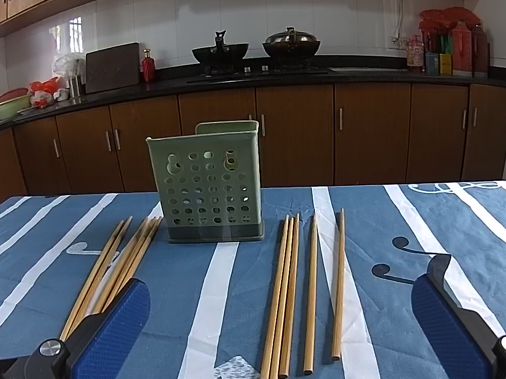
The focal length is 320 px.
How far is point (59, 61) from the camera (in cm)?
171.3
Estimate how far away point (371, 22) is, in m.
1.85
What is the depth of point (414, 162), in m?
1.64
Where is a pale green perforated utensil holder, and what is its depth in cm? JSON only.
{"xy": [206, 173], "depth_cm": 36.8}
